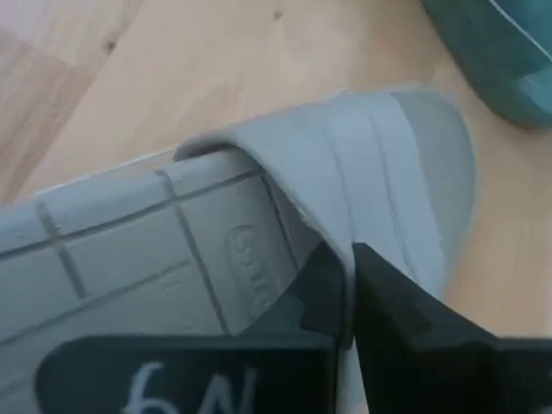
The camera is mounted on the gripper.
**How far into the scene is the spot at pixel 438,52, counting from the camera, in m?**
0.215 m

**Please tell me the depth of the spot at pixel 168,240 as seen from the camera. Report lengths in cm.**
9.9 cm

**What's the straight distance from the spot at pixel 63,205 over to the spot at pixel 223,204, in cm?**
3.7 cm

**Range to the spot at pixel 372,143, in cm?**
12.6 cm

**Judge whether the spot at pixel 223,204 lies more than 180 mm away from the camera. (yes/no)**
no

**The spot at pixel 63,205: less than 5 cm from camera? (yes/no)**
no

